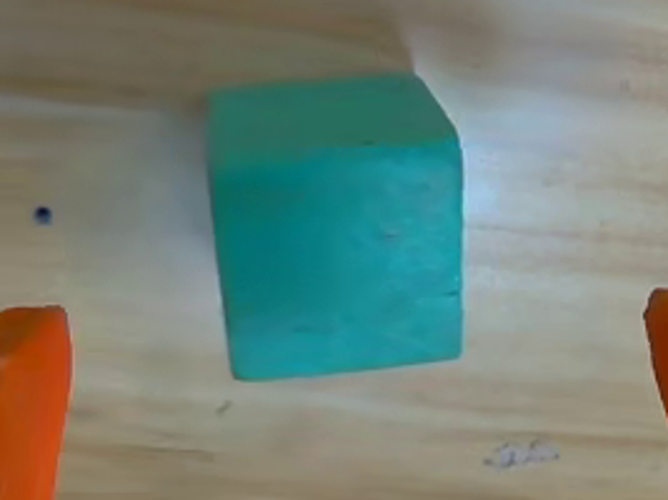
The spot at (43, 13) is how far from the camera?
Around 7.0 inches.
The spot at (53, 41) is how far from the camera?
Around 7.1 inches.
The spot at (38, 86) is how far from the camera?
Around 7.2 inches.
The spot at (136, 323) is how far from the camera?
Around 8.2 inches.
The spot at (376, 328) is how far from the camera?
Around 6.5 inches.
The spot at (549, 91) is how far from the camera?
Around 7.7 inches.
